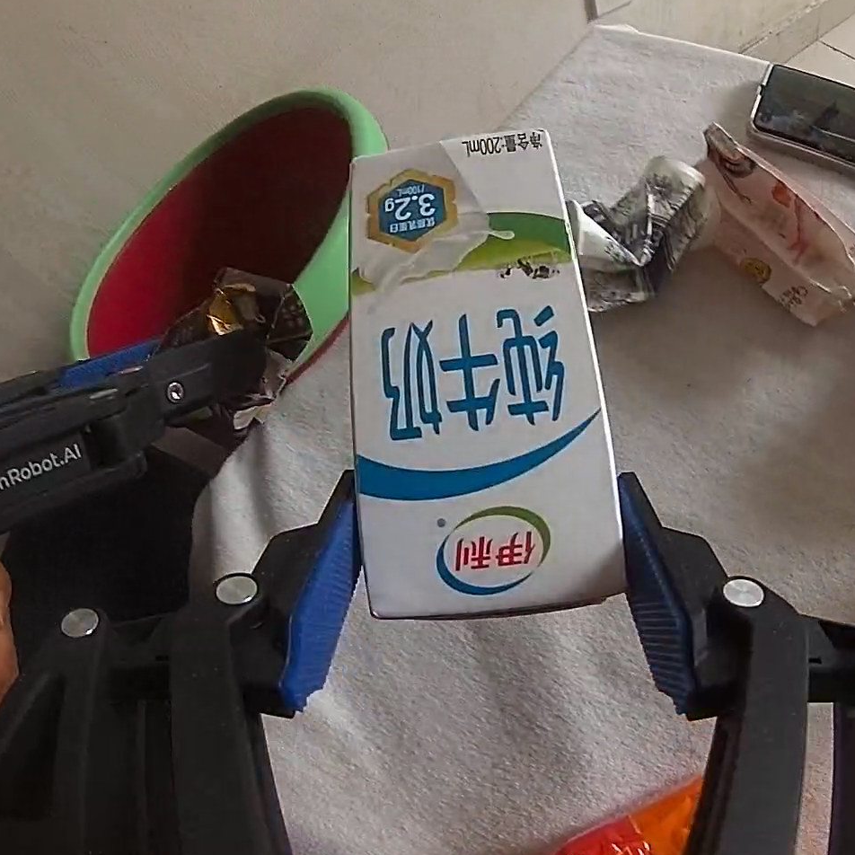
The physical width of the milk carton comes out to 50 mm.
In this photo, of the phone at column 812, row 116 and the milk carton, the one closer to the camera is the milk carton.
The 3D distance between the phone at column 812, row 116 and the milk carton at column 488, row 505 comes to 278 mm.
